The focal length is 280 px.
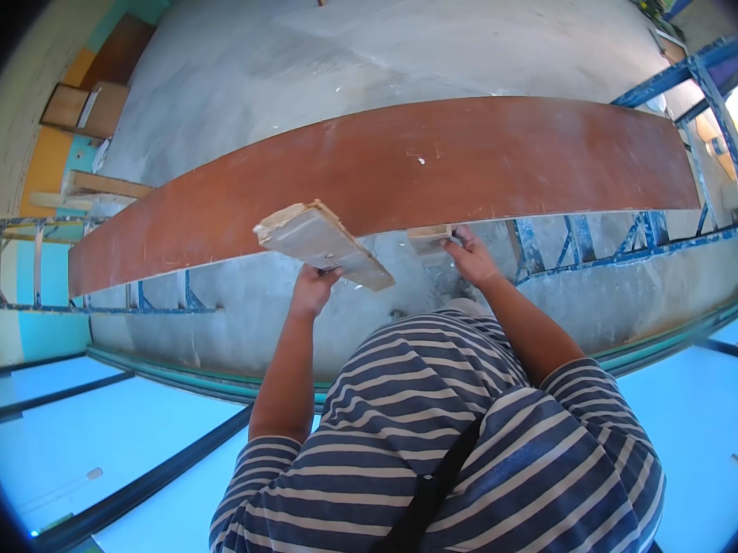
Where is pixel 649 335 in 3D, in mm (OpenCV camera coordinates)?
(1800, 381, 1107)

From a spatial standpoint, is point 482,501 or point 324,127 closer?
point 482,501

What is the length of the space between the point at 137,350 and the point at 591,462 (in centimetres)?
259.9

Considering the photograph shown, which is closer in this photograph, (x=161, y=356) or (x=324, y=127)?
(x=324, y=127)

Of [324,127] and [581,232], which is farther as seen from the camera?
[581,232]

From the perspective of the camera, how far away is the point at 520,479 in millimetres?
146

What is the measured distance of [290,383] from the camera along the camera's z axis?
42.6 cm

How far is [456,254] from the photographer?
18.78 inches

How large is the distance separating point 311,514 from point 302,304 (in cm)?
34.8

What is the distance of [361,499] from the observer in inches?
6.70

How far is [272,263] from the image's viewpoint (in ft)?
4.746

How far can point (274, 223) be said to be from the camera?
0.940ft

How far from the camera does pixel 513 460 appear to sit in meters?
0.156

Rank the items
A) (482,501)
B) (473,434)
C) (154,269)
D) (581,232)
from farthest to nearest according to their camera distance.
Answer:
(581,232), (154,269), (473,434), (482,501)

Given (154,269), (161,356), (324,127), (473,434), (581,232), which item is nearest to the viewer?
(473,434)

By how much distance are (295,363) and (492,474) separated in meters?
0.360

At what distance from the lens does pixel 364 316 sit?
1356 millimetres

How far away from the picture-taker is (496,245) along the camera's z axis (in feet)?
4.157

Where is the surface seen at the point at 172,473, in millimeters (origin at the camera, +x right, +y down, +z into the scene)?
(-712, 691, 633)

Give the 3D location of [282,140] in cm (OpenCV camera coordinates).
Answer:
(-18.2, -28.3, 52.1)

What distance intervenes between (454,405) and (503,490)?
0.377ft

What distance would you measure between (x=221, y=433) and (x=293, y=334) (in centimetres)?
96.2

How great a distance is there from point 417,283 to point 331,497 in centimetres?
119.1
